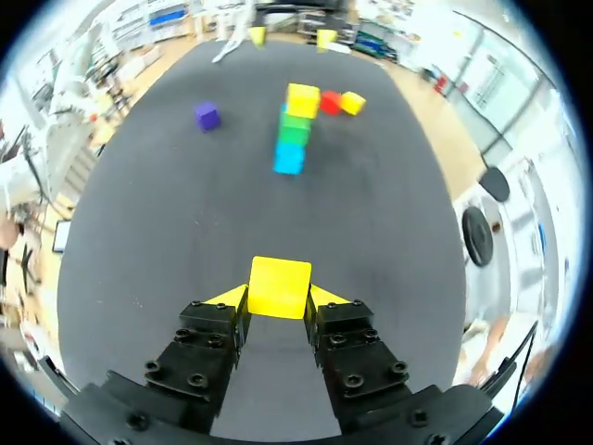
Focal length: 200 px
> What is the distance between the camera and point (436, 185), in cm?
The depth is 28.4 cm.
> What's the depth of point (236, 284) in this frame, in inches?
It's about 7.5 in away.
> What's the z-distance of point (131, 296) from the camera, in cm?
16.4 cm or so.
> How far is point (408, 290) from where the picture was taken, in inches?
8.0 in, roughly.
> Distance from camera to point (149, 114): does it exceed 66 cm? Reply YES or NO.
NO
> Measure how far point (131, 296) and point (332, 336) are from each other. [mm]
About 227 mm apart.
